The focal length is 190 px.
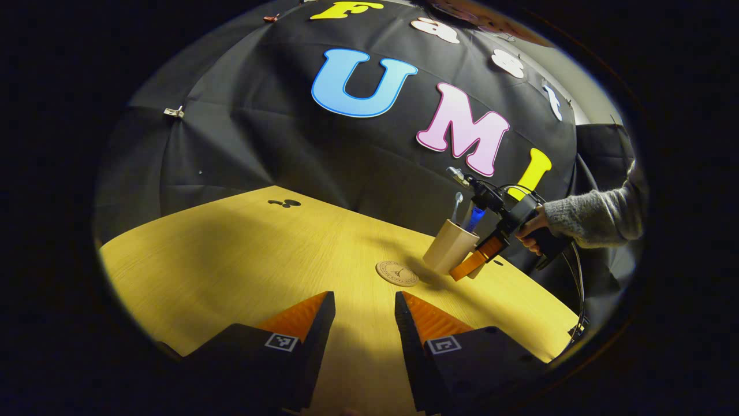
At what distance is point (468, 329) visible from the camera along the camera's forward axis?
3.17 inches

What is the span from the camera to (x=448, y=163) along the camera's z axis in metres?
0.599

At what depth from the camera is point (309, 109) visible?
0.493 meters

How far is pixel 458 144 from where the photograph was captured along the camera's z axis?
1.854 feet

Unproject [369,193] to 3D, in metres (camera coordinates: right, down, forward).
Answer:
(0.002, -0.083, 0.666)

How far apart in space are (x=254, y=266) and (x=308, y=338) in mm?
186

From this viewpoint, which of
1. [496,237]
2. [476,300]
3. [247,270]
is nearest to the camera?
[247,270]

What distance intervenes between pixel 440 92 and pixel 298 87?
1.608 feet

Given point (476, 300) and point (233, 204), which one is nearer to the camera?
point (476, 300)

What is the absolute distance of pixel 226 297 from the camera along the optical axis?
138mm

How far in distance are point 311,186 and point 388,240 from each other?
1.168ft

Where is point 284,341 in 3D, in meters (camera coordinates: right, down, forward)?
(-0.042, 0.073, 0.064)

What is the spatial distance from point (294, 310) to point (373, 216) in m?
0.611

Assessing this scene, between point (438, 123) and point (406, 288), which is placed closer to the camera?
point (406, 288)

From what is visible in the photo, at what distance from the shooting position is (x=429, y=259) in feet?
1.129

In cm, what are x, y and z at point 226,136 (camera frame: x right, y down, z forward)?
(-49.9, -30.6, 45.2)

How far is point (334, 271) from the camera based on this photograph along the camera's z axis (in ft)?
0.930

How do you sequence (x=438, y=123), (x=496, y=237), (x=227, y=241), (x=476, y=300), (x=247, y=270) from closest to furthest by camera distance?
(x=247, y=270) → (x=227, y=241) → (x=496, y=237) → (x=476, y=300) → (x=438, y=123)

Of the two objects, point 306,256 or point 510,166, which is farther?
point 510,166

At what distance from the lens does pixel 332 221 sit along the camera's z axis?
512mm

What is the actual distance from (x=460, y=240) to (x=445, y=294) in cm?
12.5

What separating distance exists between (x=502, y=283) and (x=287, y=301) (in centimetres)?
59.8

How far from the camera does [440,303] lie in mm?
270
